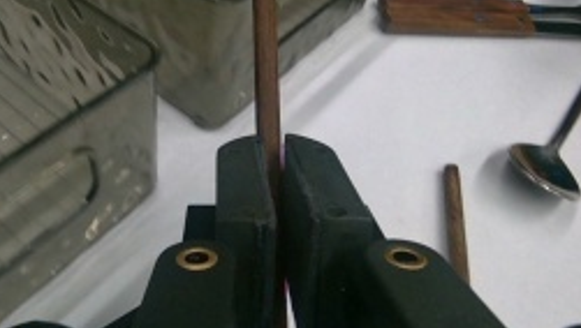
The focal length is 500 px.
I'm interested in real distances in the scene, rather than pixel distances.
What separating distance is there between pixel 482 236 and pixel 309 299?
6.92 inches

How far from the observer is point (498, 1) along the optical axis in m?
0.336

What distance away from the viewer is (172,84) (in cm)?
23.3

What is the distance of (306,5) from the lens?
0.250 metres

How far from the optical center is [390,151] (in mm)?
257

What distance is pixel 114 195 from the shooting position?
0.186 meters

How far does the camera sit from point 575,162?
27.6cm

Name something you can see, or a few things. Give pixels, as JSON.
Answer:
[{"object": "chopstick", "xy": [265, 8]}]

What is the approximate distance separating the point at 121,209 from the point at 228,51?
3.06 inches

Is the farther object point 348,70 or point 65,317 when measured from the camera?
point 348,70

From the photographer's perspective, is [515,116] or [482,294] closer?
[482,294]

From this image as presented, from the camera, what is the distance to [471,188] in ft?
0.831

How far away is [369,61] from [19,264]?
0.696ft

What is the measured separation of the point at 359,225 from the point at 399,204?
16.3 centimetres

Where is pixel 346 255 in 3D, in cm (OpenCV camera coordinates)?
(0.8, 1.4, 8.1)

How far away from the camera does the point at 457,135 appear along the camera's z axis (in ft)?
0.893

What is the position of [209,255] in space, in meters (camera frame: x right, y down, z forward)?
(-0.012, 0.013, 0.073)

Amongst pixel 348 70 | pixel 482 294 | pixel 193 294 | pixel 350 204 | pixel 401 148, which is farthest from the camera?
pixel 348 70
